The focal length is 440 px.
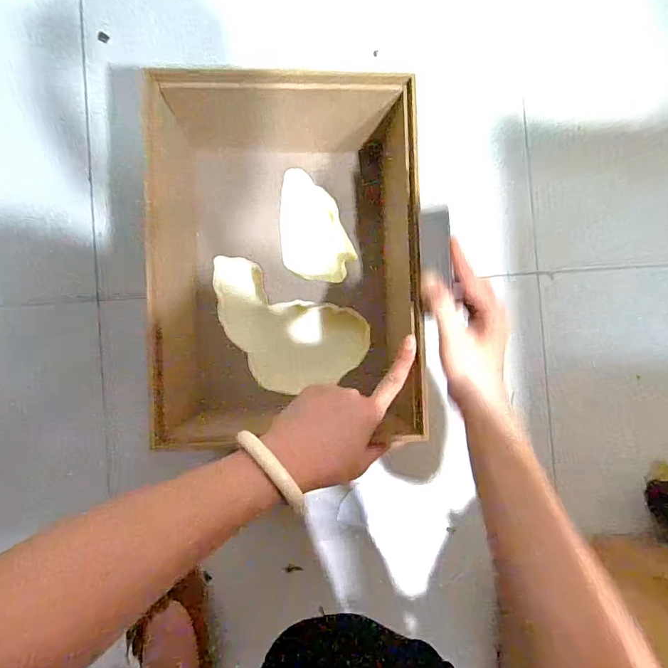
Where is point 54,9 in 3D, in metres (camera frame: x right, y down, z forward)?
(-0.362, -0.420, 0.564)

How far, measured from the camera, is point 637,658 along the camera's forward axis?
28.8 centimetres

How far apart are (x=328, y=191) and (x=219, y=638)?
0.557m

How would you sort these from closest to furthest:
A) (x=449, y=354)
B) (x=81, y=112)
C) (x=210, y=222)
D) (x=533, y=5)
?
(x=449, y=354) < (x=210, y=222) < (x=81, y=112) < (x=533, y=5)

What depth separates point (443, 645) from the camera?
1.825 ft

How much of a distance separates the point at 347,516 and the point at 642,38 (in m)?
0.810

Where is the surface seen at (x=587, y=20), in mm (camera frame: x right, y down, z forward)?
(391, -482, 677)

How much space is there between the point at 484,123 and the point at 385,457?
18.77 inches

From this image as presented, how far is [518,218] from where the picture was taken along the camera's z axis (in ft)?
1.950

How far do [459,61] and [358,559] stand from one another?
768mm

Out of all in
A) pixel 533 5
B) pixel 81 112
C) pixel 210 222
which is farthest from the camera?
pixel 533 5

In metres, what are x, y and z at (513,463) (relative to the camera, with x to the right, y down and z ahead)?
(0.144, 0.103, 0.350)

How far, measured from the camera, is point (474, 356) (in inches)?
14.26

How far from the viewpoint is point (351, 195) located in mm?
541

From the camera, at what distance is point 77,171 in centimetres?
56.8

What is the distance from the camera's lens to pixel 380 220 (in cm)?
52.6

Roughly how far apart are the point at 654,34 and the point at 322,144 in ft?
1.761

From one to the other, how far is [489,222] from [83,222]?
537 mm

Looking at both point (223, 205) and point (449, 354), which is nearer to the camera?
point (449, 354)

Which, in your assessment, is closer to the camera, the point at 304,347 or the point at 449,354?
the point at 449,354

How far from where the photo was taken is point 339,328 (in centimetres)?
55.8

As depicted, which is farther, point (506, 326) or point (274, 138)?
point (506, 326)

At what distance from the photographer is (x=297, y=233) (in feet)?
1.772
